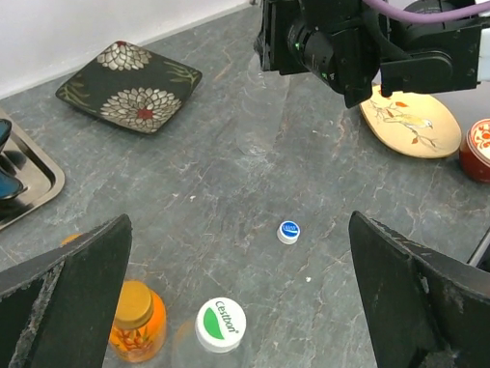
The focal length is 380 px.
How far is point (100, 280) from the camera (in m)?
0.12
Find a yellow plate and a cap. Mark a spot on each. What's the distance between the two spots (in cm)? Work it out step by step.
Yellow plate: pixel (411, 122), depth: about 74.0 cm
Cap: pixel (221, 319), depth: about 24.0 cm
Gap across the image: about 39.5 cm
Depth gap = 74.0 - 24.0 = 50.0 cm
Distance = sqrt(gap across the image^2 + depth gap^2) = sqrt(39.5^2 + 50.0^2) = 63.7 cm
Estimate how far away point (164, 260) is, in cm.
49.9
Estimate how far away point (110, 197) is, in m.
0.55
